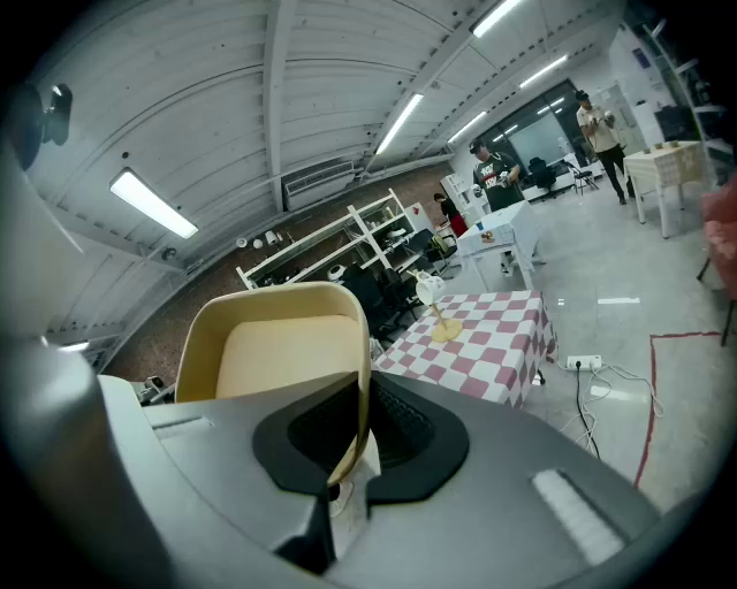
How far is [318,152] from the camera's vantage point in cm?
218.3

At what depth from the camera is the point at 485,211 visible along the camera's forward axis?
4.339 metres

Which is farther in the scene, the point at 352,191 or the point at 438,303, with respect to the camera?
the point at 352,191

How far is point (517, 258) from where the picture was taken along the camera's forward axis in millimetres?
1223

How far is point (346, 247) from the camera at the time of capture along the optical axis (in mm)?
2680

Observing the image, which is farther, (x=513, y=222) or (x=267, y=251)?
(x=267, y=251)

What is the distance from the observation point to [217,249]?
7.741ft

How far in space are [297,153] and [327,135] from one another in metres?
0.493

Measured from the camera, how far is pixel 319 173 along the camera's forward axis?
7.871 ft

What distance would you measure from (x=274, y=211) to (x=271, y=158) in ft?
4.548

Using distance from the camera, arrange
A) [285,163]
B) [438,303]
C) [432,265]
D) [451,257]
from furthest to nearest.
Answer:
[451,257] > [432,265] > [285,163] > [438,303]

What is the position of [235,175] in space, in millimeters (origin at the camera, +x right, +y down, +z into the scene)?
(-1611, -1390, 1568)

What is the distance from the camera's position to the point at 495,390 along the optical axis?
0.384 metres

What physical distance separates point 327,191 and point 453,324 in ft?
10.429

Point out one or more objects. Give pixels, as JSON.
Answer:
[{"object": "container", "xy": [283, 357]}]

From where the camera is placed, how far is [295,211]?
2.855 metres

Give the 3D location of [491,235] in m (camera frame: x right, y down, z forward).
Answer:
(1.077, -0.480, 1.303)

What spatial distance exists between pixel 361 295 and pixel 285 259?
140.6 centimetres
